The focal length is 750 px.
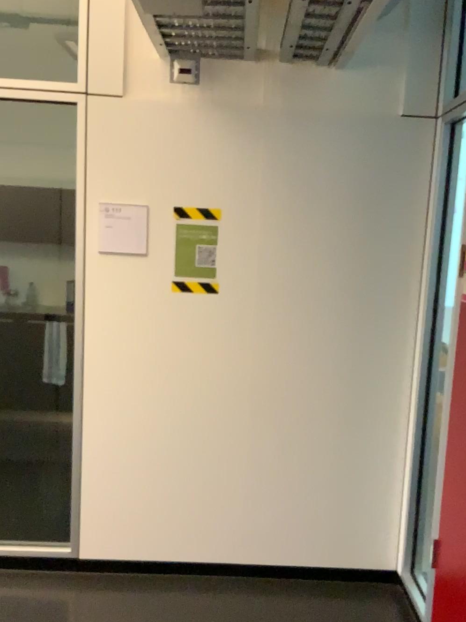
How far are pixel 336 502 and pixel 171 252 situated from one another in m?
1.38

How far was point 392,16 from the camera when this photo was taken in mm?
3270

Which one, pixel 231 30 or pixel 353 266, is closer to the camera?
pixel 231 30

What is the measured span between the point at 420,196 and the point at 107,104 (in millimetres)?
1401

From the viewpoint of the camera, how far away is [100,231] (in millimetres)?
3313

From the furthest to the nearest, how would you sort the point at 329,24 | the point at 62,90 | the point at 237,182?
1. the point at 237,182
2. the point at 62,90
3. the point at 329,24

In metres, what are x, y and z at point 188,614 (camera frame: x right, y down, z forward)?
(-0.19, 1.27, 3.10)

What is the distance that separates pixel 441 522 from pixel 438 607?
32 cm

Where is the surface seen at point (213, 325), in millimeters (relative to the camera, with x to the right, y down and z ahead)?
(-87, 69, 3372)

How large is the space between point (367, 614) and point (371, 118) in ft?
7.03

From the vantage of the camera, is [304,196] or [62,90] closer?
[62,90]

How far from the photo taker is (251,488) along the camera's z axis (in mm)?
3448

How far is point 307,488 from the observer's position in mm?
3443

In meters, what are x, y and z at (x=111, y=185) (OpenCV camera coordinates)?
(-0.52, -0.54, 3.30)

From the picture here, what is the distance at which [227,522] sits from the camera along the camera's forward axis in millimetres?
3467

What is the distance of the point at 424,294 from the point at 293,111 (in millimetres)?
976

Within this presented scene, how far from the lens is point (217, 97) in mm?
3269

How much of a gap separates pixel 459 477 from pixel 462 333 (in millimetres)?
521

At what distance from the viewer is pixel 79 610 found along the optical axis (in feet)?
10.2

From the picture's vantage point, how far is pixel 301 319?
11.0ft

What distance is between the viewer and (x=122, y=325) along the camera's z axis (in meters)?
3.36

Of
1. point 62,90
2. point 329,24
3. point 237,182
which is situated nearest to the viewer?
point 329,24

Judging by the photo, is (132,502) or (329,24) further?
(132,502)
